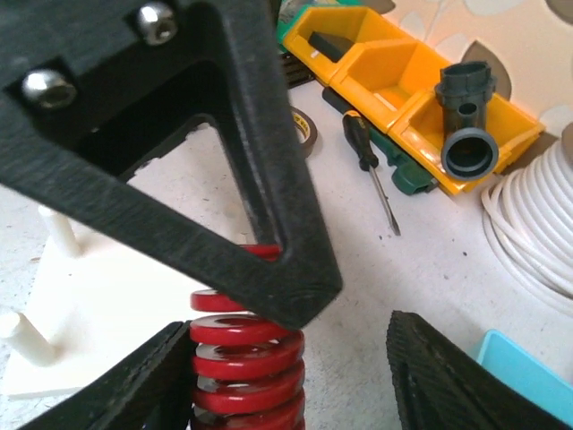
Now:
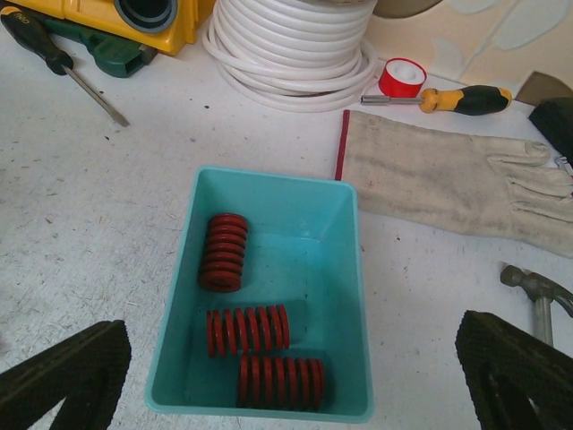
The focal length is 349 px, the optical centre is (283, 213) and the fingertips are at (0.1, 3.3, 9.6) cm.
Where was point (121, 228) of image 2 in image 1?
[369, 321]
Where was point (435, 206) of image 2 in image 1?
out of view
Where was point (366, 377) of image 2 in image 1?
out of view
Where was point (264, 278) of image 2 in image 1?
out of view
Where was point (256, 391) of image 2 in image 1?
out of view
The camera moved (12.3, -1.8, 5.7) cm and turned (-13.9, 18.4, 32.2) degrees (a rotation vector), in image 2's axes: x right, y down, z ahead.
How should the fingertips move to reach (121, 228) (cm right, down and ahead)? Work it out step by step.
Match in image 1: (369, 321)
Lens distortion: small
Without the rotation = (369, 321) rotated by (13.9, -18.4, -32.2) degrees = (278, 206)
Parallax in x = 278 - 121 = 157 px
Pixels from centre = 278 - 283 = -5 px
Depth = (focal length * move right - pixels from centre * move ahead) / parallax = (349 * 12.3 - (-5) * 5.7) / 157 = (4292.7 - (-28.5)) / 157 = 4321.2 / 157 = 27.5 cm
Right of the camera = (x - centre x) * depth / focal length = (121 - 283) * 27.5 / 349 = -12.8 cm
Down from the camera = (y - centre y) * depth / focal length = (228 - 213) * 27.5 / 349 = 1.2 cm
From the fingertips = (right, down, depth) - fingertips = (-12.8, 1.2, 27.5) - (0.1, 3.3, 9.6) = (-12.9, -2.1, 17.9) cm
Between the fingers? no
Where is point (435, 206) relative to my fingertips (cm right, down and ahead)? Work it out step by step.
Match in image 1: out of view, so can't triangulate
Depth: about 30.9 cm
Right of the camera = (x - centre x) * depth / focal length = (435 - 283) * 30.9 / 349 = 13.5 cm
Down from the camera = (y - centre y) * depth / focal length = (206 - 213) * 30.9 / 349 = -0.6 cm
From the fingertips = (right, down, depth) - fingertips = (13.5, -0.6, 30.9) - (0.1, 3.3, 9.6) = (13.4, -3.9, 21.3) cm
Between the fingers? no
